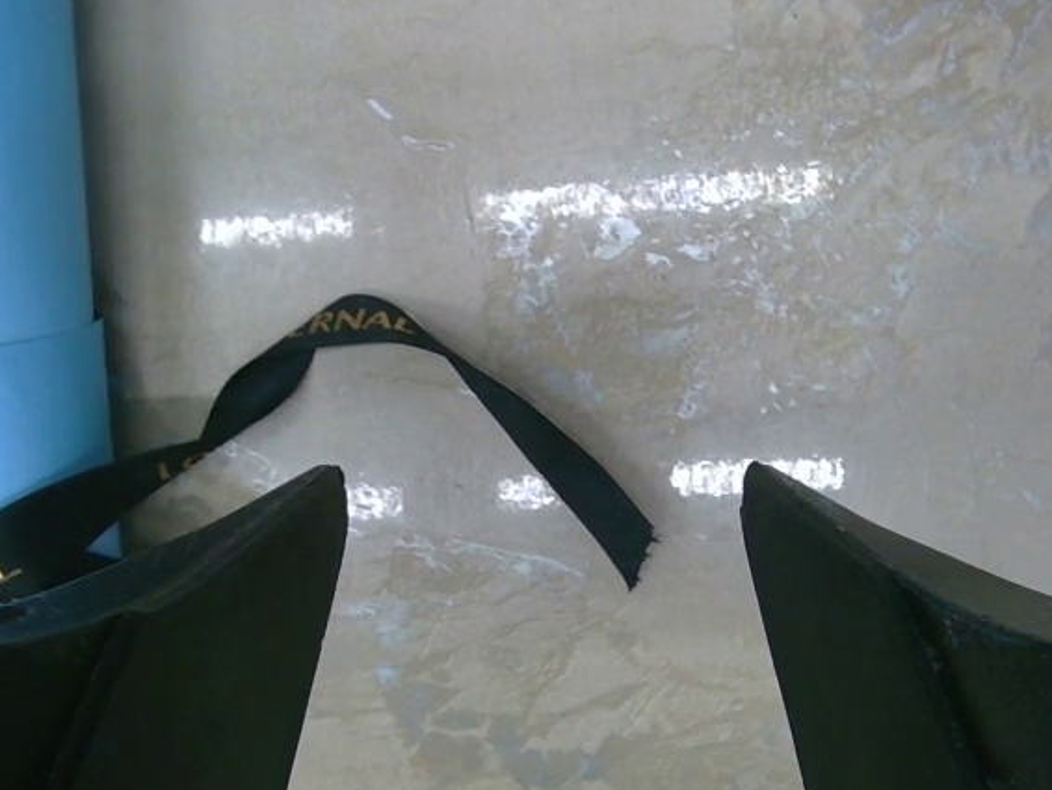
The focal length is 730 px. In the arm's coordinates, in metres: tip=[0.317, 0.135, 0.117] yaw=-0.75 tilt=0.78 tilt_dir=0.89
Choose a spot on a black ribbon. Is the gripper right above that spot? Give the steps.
Black ribbon: pixel (21, 551)
Spot straight below the gripper: (565, 416)
Gap right in the picture: about -0.153 m
Gap up in the picture: about -0.033 m
Picture right, in the arm's axes = (cos(yaw), sin(yaw)) = (cos(-0.75), sin(-0.75)) = (0.732, -0.682)
Picture up, in the arm's axes = (-sin(yaw), cos(yaw)) = (0.682, 0.732)
Move = gap right * picture right + gap up * picture up = -0.153 * (0.732, -0.682) + (-0.033) * (0.682, 0.732) = (-0.135, 0.080) m
Target = tip + move = (0.317, 0.135) + (-0.135, 0.080) = (0.182, 0.215) m
Length of the move = sqrt((-0.135)^2 + 0.080^2) = 0.157 m
Lined up (within 0.02 m)? 0.157 >= 0.02, so no
